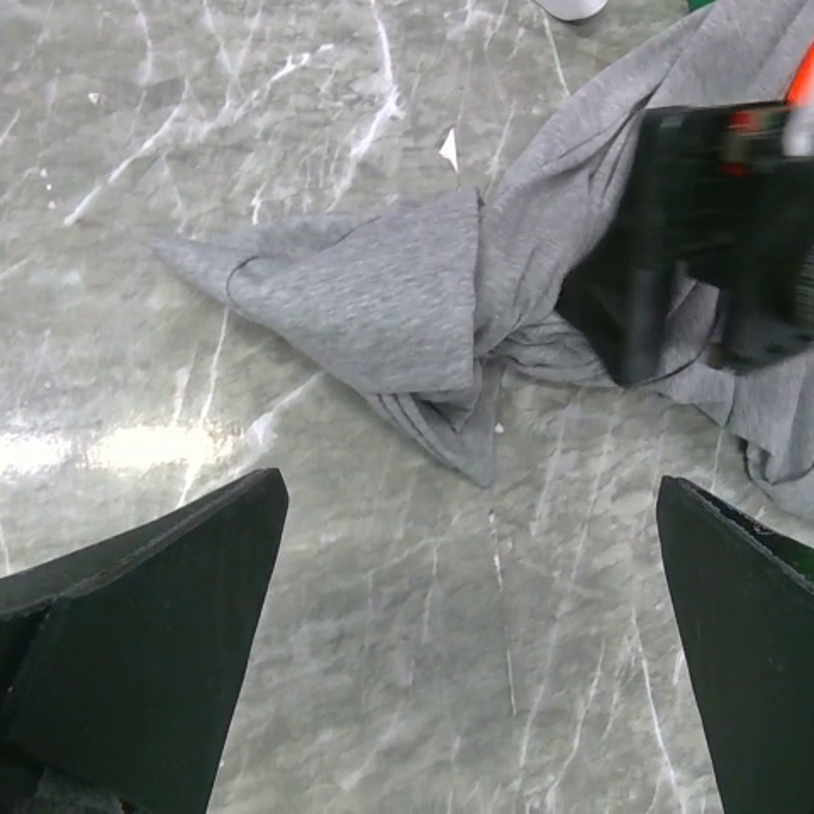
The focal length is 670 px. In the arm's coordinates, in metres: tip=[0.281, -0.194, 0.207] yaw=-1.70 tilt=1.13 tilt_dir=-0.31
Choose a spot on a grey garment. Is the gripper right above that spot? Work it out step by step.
Grey garment: pixel (414, 304)
Going straight down, the gripper lands at: (343, 523)
Gap right in the image ≈ 0.009 m
Gap up in the image ≈ 0.080 m
Image right, in the arm's axes = (cos(yaw), sin(yaw)) = (cos(-1.70), sin(-1.70)) = (-0.129, -0.992)
Image up, in the arm's axes = (-sin(yaw), cos(yaw)) = (0.992, -0.129)
Move = gap right · image right + gap up · image up = 0.009 · (-0.129, -0.992) + 0.080 · (0.992, -0.129) = (0.078, -0.019) m
New position = tip + move = (0.281, -0.194) + (0.078, -0.019) = (0.359, -0.213) m
Distance to move = √(0.078² + (-0.019)²) = 0.080 m
Lined up (within 0.02 m)? 0.080 ≥ 0.02, so no
